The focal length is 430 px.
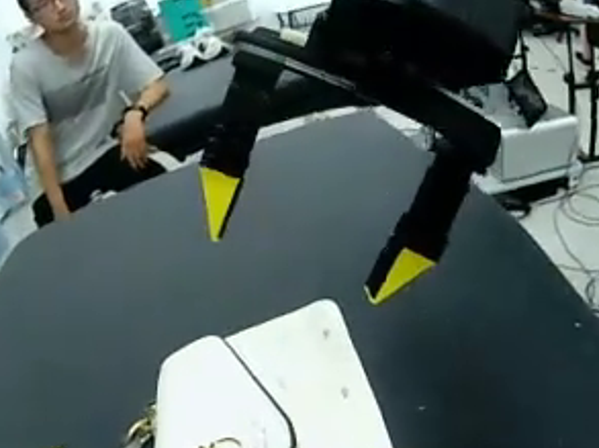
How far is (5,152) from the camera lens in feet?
13.224

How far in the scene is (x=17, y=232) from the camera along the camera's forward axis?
10.546 ft

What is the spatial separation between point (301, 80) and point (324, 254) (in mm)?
805

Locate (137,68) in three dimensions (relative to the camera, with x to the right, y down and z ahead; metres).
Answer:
(-0.558, -0.595, 1.448)

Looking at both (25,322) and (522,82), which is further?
(522,82)

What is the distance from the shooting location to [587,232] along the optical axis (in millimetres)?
1507

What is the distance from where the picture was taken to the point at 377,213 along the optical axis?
0.460 metres

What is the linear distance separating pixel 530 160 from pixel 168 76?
5.490ft

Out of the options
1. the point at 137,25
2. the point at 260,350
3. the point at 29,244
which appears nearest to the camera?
the point at 260,350

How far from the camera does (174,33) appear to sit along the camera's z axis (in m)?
4.381

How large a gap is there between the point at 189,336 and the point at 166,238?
203mm

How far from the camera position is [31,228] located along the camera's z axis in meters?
3.175

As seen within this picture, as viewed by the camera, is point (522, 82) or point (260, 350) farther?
point (522, 82)

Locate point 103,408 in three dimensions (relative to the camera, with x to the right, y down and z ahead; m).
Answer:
(-0.163, 0.151, 0.311)

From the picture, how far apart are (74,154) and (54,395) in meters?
1.283

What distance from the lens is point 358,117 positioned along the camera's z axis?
2.386 feet

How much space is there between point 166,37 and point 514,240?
4.850 meters

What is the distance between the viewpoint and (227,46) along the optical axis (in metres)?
1.978

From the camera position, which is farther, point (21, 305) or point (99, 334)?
point (21, 305)

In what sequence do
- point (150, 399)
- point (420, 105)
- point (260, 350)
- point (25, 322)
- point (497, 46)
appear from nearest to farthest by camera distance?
point (497, 46)
point (420, 105)
point (260, 350)
point (150, 399)
point (25, 322)

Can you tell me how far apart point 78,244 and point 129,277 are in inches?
7.57

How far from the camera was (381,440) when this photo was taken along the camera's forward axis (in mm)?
187

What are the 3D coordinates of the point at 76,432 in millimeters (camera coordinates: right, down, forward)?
(-181, 168, 291)
